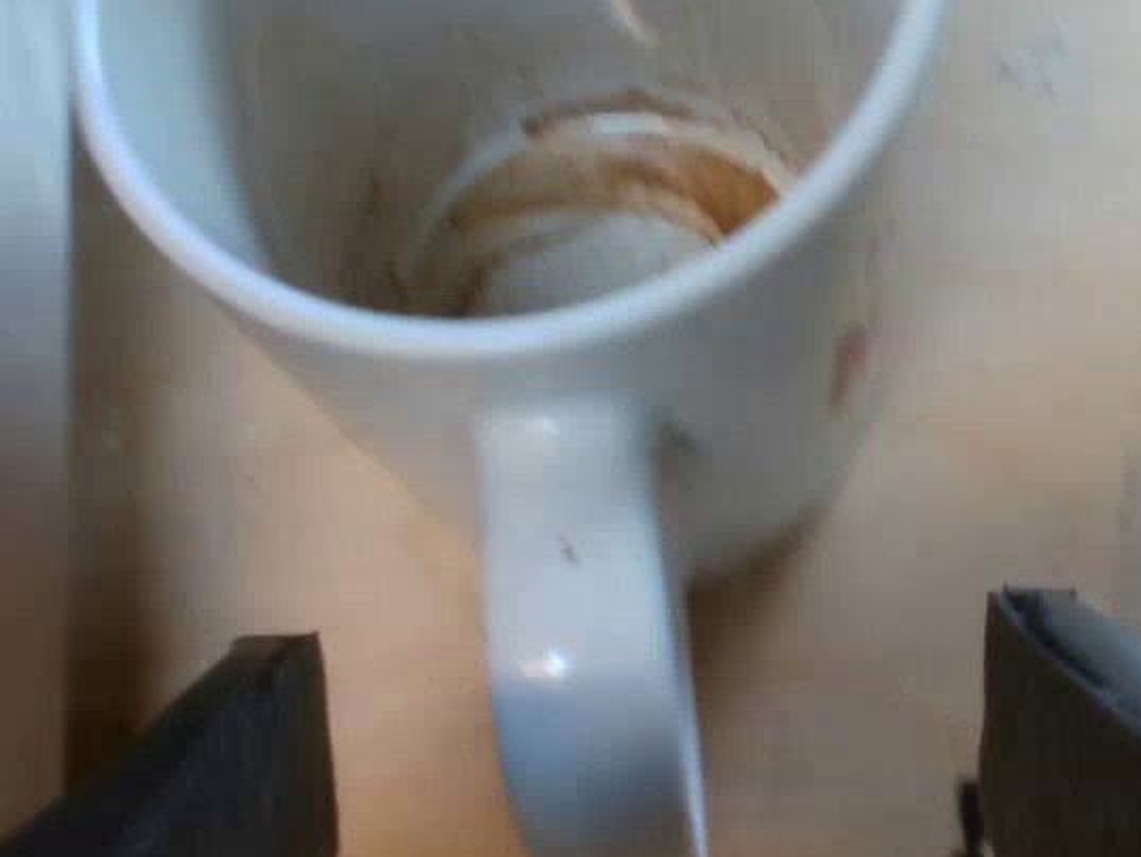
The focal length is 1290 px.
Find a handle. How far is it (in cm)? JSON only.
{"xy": [580, 643], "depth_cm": 10.9}
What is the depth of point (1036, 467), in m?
0.194
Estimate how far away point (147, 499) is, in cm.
20.6
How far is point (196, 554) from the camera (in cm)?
20.2
